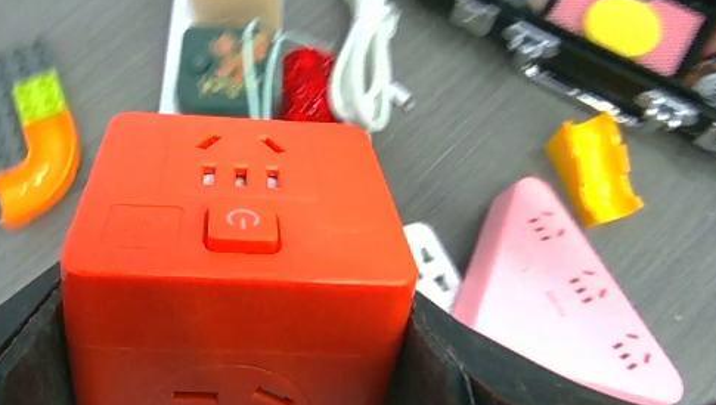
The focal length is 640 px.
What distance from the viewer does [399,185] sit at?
1.478ft

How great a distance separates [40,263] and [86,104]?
12.5cm

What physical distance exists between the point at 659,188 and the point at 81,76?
1.373 feet

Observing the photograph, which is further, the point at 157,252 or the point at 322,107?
the point at 322,107

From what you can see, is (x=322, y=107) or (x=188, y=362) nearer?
(x=188, y=362)

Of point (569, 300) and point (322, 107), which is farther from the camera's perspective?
point (322, 107)

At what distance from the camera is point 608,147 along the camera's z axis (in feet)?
1.45

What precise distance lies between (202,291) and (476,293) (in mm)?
287

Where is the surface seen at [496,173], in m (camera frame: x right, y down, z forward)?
(0.093, -0.020, 0.460)

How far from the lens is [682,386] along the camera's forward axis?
1.276ft

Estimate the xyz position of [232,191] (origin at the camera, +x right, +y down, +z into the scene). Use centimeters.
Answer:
(-2.4, -0.2, 11.8)

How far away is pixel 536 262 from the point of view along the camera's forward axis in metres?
0.39

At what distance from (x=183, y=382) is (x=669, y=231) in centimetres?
41.9

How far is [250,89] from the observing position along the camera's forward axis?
0.36 meters

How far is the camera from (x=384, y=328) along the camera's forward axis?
10.9 cm

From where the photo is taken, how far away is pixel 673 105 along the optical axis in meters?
0.44

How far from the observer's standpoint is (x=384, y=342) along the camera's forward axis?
110mm
